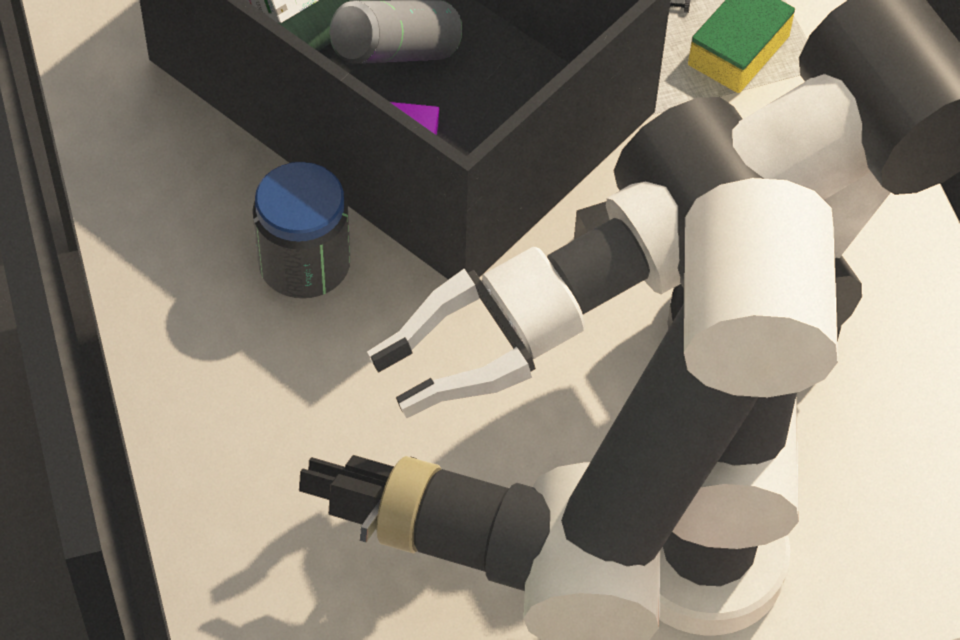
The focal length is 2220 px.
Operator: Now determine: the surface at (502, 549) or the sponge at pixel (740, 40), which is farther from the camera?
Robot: The sponge at pixel (740, 40).
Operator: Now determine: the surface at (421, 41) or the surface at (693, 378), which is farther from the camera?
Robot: The surface at (421, 41).
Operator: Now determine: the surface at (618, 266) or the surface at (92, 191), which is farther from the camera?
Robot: The surface at (92, 191).
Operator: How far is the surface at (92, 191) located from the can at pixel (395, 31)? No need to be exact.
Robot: 0.3 metres.
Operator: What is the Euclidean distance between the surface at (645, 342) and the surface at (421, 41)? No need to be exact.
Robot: 0.3 metres.
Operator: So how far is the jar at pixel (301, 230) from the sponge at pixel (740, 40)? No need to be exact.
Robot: 0.5 metres.
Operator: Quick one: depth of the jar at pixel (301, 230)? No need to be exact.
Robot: 1.8 metres.
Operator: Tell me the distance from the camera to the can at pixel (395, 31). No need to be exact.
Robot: 1.9 metres.
